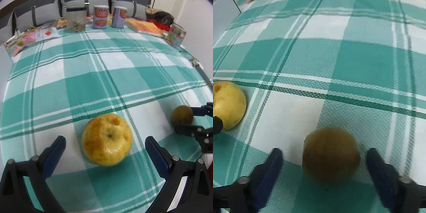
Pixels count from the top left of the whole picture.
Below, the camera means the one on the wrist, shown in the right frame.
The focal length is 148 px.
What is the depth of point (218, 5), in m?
0.26
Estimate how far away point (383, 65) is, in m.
0.17
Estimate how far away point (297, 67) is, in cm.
19.1
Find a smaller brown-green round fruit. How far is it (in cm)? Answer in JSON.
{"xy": [331, 160], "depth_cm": 9.9}
